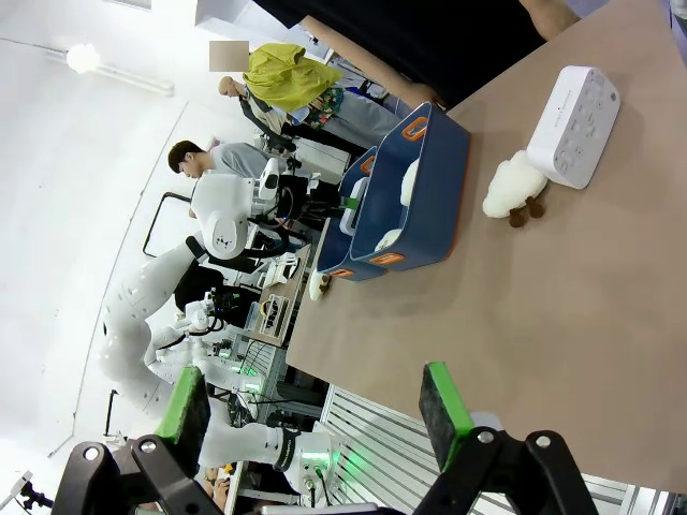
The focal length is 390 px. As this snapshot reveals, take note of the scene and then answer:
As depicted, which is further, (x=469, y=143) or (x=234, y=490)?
(x=234, y=490)

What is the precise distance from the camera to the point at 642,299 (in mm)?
273

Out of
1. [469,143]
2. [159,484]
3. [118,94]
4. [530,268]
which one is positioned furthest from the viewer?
[118,94]

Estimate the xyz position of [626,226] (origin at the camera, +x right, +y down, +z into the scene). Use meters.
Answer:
(0.276, -0.038, 0.309)

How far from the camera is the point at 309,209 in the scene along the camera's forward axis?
2.664 feet

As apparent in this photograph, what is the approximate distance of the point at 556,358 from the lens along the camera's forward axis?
1.132 ft

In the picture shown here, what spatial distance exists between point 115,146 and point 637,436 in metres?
5.554

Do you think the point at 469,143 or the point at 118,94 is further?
the point at 118,94

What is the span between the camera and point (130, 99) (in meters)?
4.474

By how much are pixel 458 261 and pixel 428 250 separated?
49mm

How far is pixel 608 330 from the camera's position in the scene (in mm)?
299

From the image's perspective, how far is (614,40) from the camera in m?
0.355

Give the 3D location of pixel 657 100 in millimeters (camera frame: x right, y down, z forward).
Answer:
(335, -177, 290)

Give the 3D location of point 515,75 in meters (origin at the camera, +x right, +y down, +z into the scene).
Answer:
(0.290, -0.321, 0.558)

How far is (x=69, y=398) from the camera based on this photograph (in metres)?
3.739

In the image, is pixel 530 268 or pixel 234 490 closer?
pixel 530 268

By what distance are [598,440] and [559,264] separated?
0.639 feet

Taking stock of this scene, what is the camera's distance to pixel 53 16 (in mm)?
2887

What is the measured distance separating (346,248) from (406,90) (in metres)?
0.415

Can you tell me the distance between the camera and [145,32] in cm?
329.3

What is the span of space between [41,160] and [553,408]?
562.6cm

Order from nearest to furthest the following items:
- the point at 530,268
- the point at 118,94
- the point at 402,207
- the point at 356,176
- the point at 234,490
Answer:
the point at 530,268, the point at 402,207, the point at 356,176, the point at 234,490, the point at 118,94

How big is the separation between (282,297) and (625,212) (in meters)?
2.027
